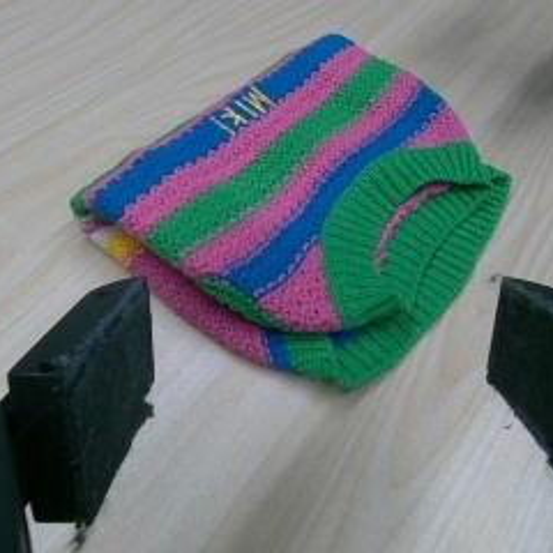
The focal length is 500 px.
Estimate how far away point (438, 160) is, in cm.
22.8
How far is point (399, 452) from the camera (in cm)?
16.5
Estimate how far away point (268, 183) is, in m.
0.212
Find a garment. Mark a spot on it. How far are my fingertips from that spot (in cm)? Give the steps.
Where the fingertips would meet: at (321, 310), depth ≈ 11.4 cm
Garment: at (300, 217), depth ≈ 20.3 cm
Forward = object depth − fingertip depth = 20.3 − 11.4 = 8.9 cm
Right of the fingertips ≈ -0.1 cm
Down from the fingertips ≈ -3.1 cm
Total distance = √(forward² + right² + down²) = √(8.9² + (-0.1)² + (-3.1)²) = 9.4 cm
